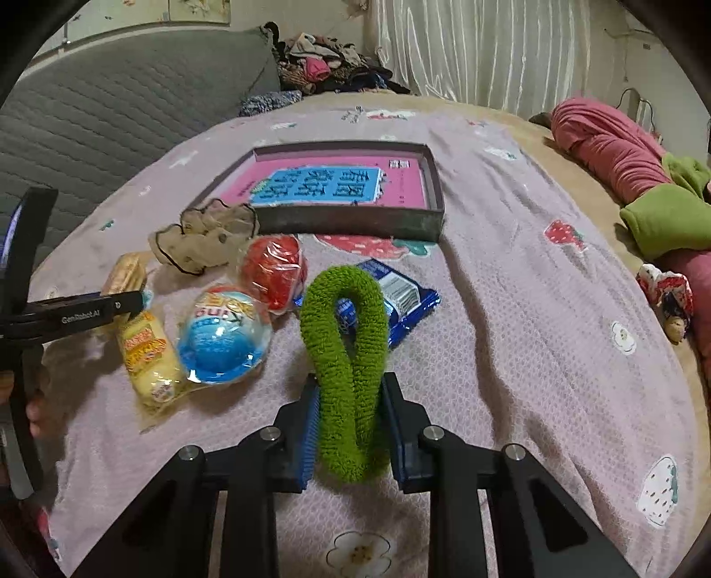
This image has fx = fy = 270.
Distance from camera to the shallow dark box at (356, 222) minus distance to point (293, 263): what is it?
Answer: 8.6 centimeters
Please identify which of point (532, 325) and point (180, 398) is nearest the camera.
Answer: Point (180, 398)
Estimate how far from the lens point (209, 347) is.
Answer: 11.9 centimeters
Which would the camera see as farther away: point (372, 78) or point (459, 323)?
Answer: Point (372, 78)
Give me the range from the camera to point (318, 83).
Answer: 126.0 centimeters
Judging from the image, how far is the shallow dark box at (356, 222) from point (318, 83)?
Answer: 169.1 centimeters
